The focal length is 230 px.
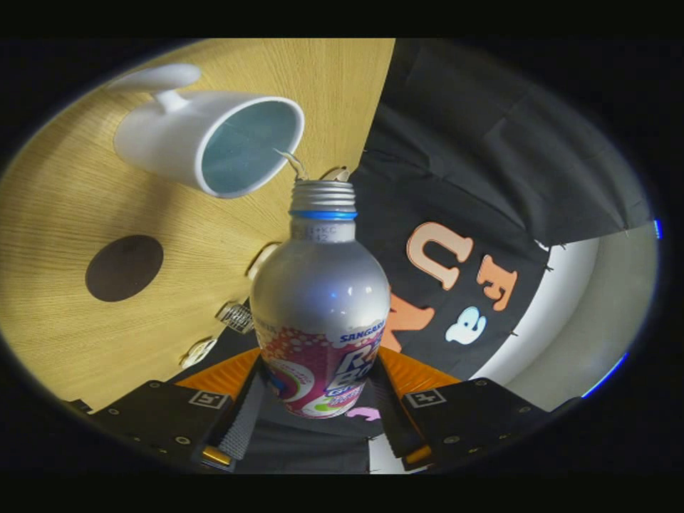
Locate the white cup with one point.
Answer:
(206, 138)

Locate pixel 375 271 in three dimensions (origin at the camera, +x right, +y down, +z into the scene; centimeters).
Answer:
(1.5, 0.8, 10.1)

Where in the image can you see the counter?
[63,234]

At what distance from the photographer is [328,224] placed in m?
0.09

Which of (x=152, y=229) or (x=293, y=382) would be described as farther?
(x=152, y=229)

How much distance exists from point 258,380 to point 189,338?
42.4cm

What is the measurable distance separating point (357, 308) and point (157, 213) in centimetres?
21.6

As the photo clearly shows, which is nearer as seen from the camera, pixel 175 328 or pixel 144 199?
pixel 144 199

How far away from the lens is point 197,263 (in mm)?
293

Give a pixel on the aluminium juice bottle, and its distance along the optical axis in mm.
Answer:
[320, 298], 85 mm

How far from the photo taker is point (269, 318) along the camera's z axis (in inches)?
3.54

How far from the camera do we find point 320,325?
8.5 centimetres

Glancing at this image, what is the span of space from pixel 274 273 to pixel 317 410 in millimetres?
109

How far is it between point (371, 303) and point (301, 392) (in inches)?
2.89

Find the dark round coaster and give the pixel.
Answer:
(125, 268)

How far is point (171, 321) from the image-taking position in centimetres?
29.0

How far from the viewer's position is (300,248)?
3.68 inches

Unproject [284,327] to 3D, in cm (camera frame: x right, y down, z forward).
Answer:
(-2.3, 3.3, 8.8)

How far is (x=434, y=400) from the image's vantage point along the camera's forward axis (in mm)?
69

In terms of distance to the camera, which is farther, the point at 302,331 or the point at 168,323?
the point at 168,323

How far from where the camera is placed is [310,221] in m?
0.09
